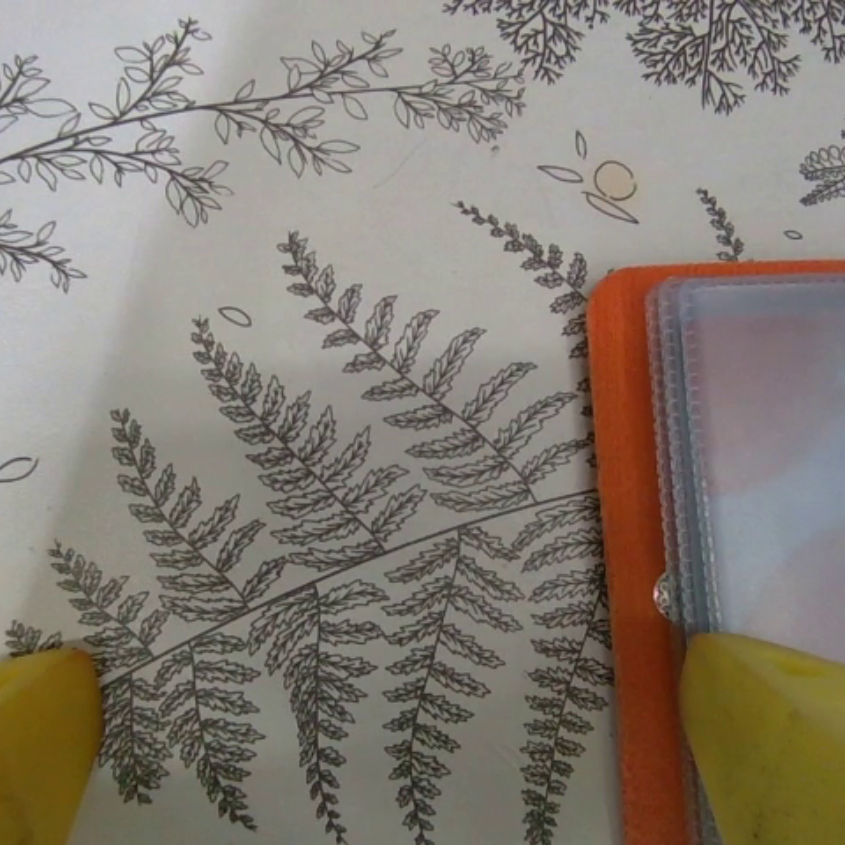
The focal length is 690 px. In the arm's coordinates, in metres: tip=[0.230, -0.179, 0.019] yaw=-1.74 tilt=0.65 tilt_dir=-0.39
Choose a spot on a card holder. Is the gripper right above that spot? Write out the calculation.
Card holder: pixel (627, 529)
Where the gripper would land: (381, 666)
Gap right in the image ≈ 0.037 m
Gap up in the image ≈ 0.020 m
Image right, in the arm's axes = (cos(yaw), sin(yaw)) = (cos(-1.74), sin(-1.74)) = (-0.168, -0.986)
Image up, in the arm's axes = (-sin(yaw), cos(yaw)) = (0.986, -0.168)
Move = gap right × image right + gap up × image up = 0.037 × (-0.168, -0.986) + 0.020 × (0.986, -0.168) = (0.014, -0.040) m
Target = tip + move = (0.230, -0.179) + (0.014, -0.040) = (0.244, -0.219) m
Length of the move = √(0.014² + (-0.040)²) = 0.042 m
Lined up (within 0.02 m)? 0.042 ≥ 0.02, so no
